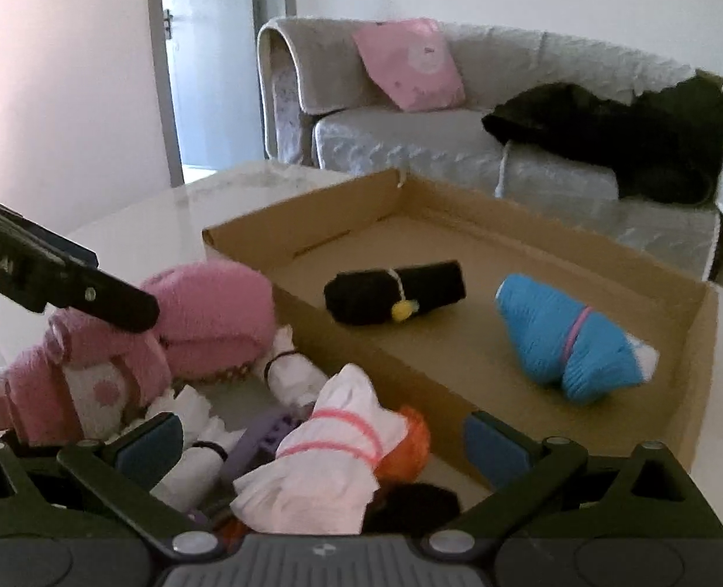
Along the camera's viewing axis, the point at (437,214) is 427 mm out.
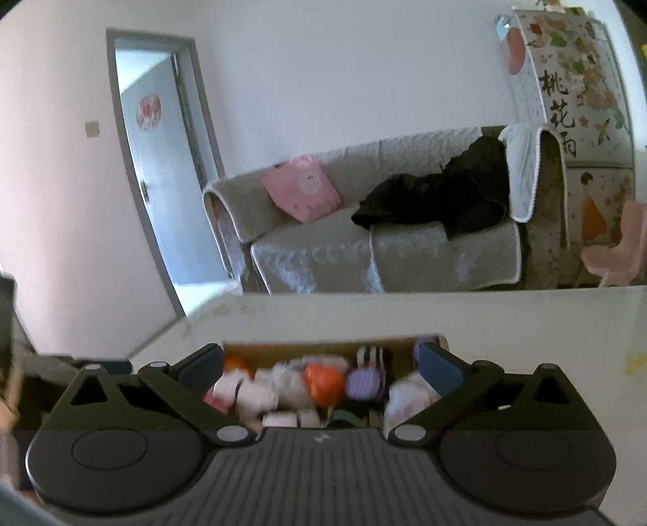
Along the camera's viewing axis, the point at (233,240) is 1484 mm out.
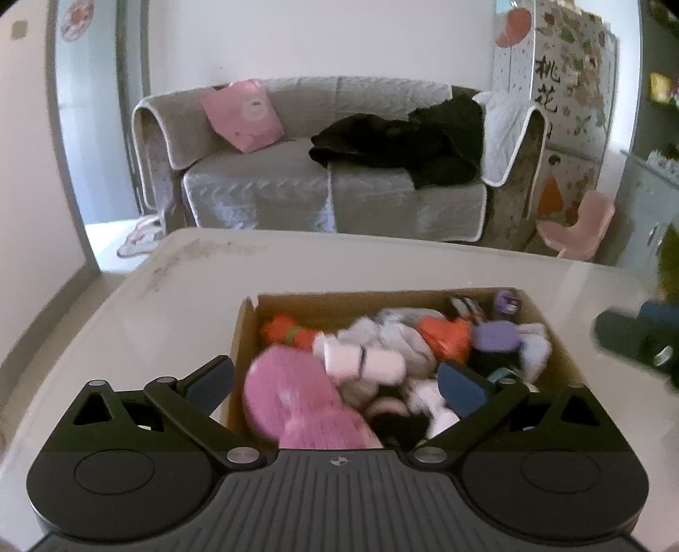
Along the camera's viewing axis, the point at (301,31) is 1276 mm out.
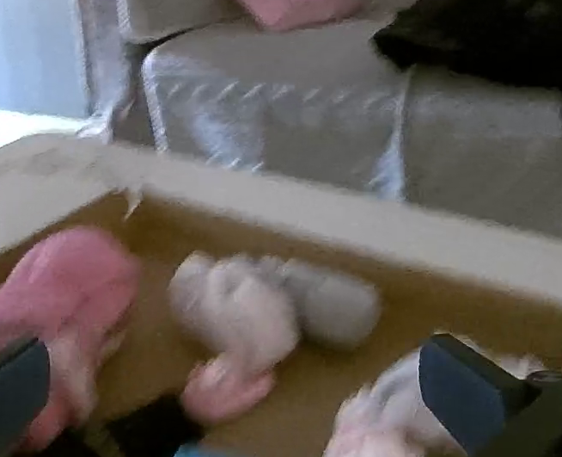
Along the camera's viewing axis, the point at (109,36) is 1428 mm out.
